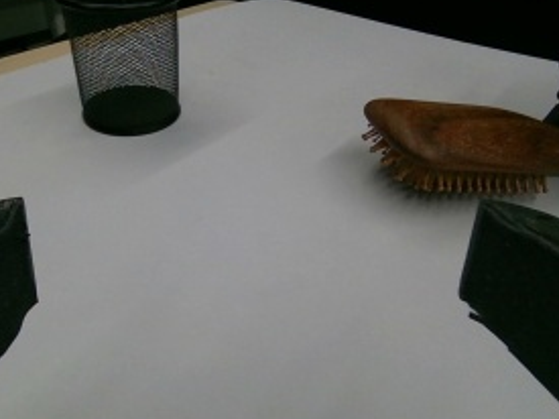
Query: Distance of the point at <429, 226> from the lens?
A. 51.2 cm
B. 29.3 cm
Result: B
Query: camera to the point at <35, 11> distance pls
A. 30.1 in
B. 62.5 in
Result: B
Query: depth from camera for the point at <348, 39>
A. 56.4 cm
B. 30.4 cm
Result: A
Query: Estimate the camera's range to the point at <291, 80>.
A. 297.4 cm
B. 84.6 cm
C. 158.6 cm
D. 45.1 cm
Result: D
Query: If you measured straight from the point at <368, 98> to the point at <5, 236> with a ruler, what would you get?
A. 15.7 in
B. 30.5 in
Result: A
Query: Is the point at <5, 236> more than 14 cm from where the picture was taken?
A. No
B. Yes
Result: A
